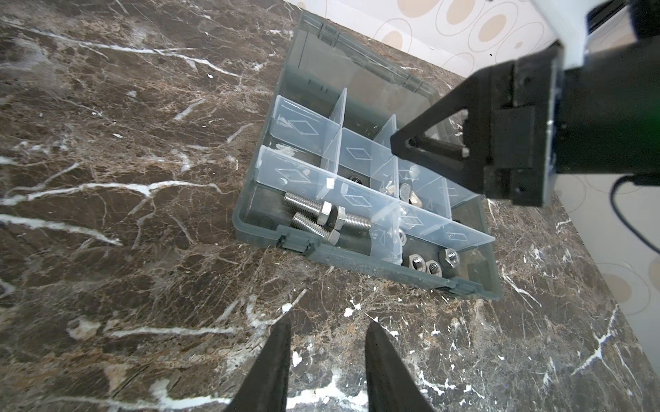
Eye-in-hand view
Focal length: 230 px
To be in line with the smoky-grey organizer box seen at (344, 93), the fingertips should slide 1in to the right.
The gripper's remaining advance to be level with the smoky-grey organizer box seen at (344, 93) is 10in.
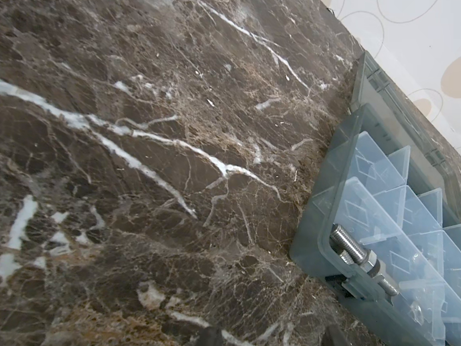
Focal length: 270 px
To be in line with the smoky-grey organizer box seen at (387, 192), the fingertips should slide 5in to the right.
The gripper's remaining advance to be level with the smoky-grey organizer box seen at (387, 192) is 8in.
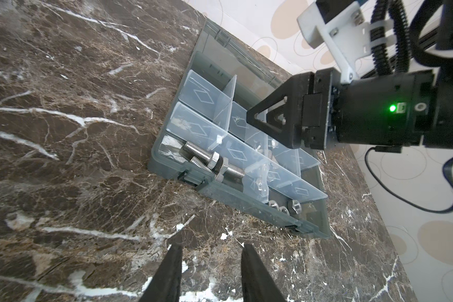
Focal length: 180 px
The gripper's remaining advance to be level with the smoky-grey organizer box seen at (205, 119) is 6in.
